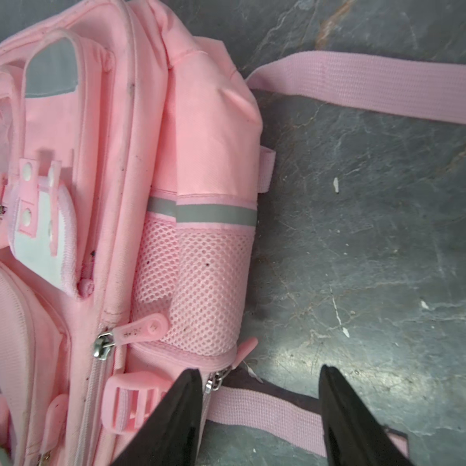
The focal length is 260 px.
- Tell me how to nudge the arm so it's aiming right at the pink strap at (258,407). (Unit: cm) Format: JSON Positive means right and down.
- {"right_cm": 0.1, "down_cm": 12.2}
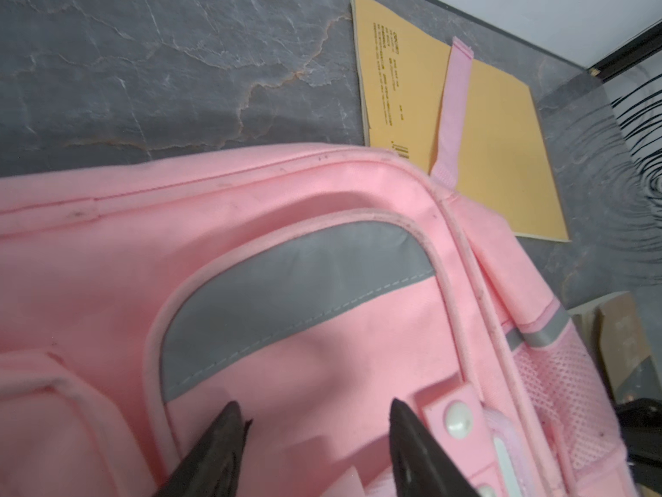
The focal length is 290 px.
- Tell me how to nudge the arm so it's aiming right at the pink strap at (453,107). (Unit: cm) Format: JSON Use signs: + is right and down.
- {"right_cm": 12.5, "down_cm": -7.8}
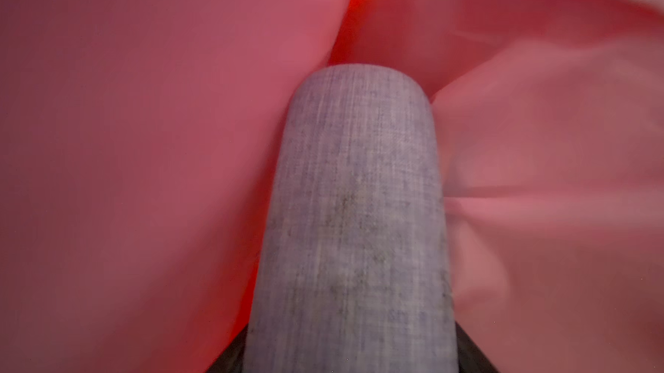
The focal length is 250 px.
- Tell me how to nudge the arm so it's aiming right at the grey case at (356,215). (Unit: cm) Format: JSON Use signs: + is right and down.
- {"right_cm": 0.4, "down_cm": -4.8}
